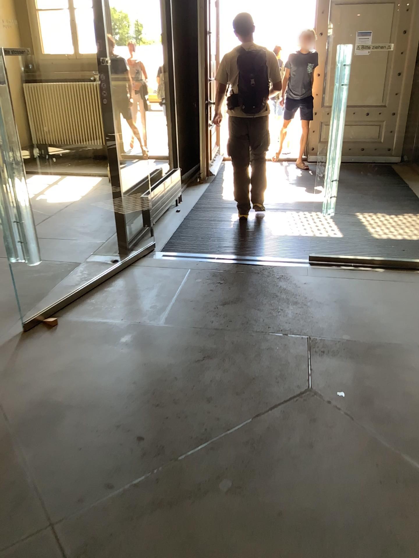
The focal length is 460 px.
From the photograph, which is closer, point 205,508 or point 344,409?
point 205,508

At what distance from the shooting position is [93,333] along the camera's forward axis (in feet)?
9.03

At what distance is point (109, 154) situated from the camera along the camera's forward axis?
140 inches

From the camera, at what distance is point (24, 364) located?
2.48 m

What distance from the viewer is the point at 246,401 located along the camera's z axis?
2182 mm

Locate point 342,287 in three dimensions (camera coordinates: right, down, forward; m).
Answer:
(0.93, 0.10, 3.22)

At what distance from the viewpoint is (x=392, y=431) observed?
1.98 metres

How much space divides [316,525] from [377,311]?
160 centimetres

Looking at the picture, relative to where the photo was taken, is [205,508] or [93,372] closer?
[205,508]

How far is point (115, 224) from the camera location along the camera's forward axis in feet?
12.3

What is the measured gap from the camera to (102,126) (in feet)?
11.5

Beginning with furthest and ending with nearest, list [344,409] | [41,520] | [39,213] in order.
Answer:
1. [39,213]
2. [344,409]
3. [41,520]

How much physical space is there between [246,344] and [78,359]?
93cm

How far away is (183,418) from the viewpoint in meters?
2.08

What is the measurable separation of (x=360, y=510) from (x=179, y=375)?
1.05 m

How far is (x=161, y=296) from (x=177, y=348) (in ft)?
2.13

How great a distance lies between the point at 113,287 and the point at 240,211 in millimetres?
1677

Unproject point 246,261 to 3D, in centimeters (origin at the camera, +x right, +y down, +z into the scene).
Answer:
(30, -9, 367)

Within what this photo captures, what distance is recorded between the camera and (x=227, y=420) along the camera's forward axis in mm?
2061

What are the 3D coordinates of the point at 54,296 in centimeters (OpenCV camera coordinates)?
(-104, 16, 315)

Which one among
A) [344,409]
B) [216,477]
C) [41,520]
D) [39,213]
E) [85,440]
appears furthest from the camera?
[39,213]

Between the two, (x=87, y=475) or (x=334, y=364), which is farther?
(x=334, y=364)

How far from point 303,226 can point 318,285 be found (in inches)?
50.1
